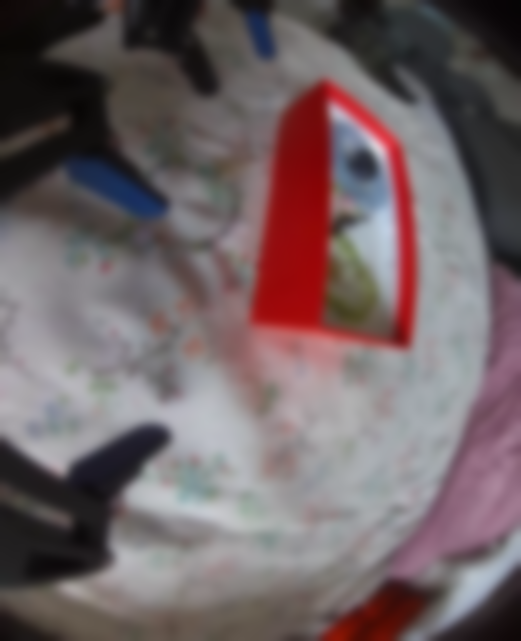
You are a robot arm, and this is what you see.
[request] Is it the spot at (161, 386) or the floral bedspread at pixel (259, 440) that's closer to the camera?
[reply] spot at (161, 386)
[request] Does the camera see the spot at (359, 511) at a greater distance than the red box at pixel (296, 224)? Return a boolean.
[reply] True
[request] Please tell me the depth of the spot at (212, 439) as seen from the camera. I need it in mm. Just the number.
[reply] 130
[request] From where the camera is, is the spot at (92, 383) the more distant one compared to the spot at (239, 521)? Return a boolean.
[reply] False
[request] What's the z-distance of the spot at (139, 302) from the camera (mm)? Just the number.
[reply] 115
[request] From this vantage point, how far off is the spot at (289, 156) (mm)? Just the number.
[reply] 130
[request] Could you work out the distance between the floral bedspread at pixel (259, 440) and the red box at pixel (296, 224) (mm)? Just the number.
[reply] 127
